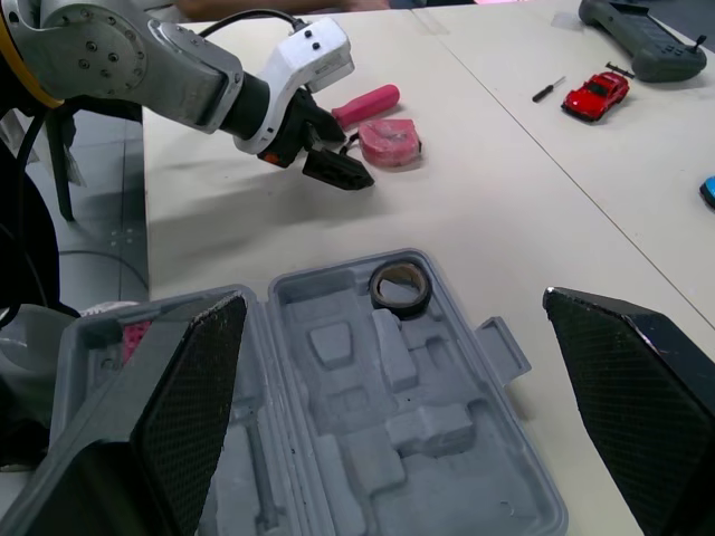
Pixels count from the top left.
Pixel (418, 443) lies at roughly 249 mm from the camera.
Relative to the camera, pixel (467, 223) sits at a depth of 376 mm.
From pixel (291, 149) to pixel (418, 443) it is 248 mm.
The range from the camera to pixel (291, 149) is 365 mm.
